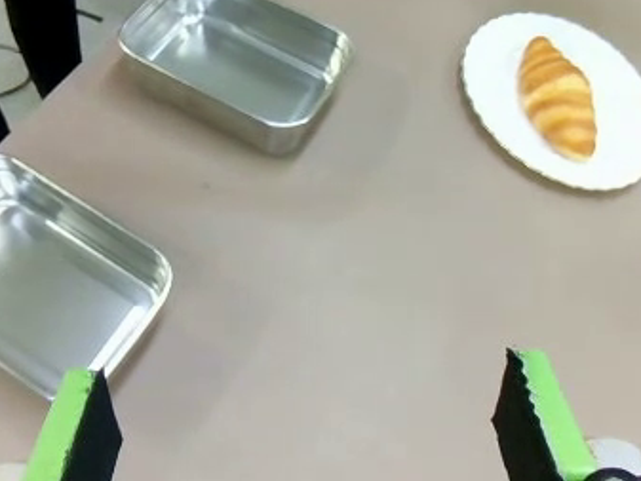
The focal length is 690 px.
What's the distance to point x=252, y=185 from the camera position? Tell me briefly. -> Judging by eye, point x=252, y=185 is 561 mm from the camera.
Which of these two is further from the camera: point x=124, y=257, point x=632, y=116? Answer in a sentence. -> In this photo, of point x=124, y=257 and point x=632, y=116, the more distant one is point x=632, y=116.
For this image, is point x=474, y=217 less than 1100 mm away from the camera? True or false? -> true
